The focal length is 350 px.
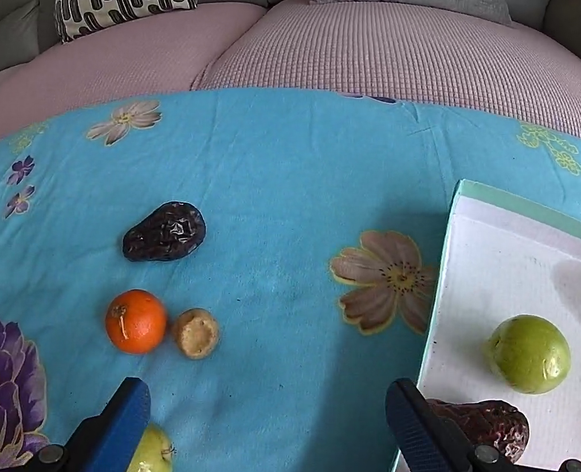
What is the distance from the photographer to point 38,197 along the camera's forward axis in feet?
0.914

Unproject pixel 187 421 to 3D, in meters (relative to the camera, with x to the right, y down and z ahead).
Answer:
(-0.052, 0.093, 0.154)

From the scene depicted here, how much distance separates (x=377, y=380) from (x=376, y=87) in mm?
325

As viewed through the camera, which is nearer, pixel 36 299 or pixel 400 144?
pixel 36 299

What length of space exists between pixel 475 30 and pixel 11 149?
0.734 m

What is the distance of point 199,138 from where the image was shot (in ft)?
0.985

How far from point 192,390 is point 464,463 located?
5.56 inches

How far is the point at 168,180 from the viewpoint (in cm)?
26.9

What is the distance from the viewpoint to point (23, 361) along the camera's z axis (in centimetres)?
17.3

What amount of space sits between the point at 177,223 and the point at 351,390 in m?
0.140

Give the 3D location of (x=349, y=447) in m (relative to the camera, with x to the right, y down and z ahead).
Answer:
(0.030, 0.098, 0.142)

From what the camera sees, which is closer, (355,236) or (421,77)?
(355,236)

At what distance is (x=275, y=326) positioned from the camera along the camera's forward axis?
187 mm

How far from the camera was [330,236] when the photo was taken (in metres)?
0.224

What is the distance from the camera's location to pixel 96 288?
0.211m

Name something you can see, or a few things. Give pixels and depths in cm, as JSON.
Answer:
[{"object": "white tray", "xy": [491, 245], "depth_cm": 20.8}, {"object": "dark wrinkled date", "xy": [164, 232], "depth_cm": 20.7}, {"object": "small tan fruit", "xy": [197, 332], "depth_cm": 16.9}, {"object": "yellow-green apple", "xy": [148, 463], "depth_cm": 12.0}, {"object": "green apple", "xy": [529, 354], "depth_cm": 12.8}]

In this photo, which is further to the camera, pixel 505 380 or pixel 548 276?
pixel 548 276

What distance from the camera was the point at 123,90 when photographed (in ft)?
1.460
